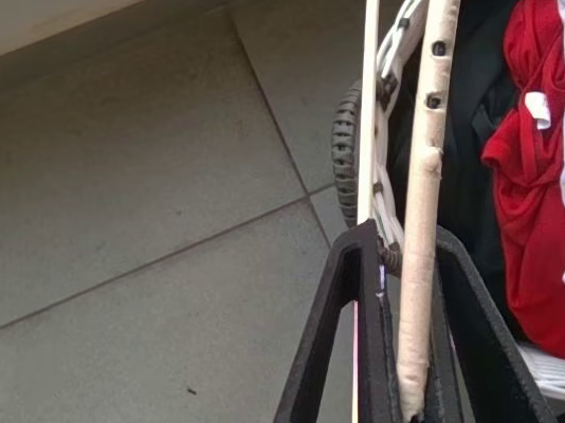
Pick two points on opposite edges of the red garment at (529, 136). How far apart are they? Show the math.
Actual span ≈ 24.4 cm
Edge pixels: (513, 11), (557, 355)
Apparent span = sqrt((557 - 513)^2 + (355 - 11)^2) = 347 px
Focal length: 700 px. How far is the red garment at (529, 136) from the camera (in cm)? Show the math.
Depth = focal length * actual span / apparent span = 700 * 24.4 / 347 = 49.2 cm
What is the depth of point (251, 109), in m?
0.77
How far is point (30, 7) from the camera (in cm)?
62.4
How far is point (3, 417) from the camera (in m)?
0.73
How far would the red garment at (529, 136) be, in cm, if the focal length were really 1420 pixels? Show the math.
Depth = focal length * actual span / apparent span = 1420 * 24.4 / 347 = 99.9 cm
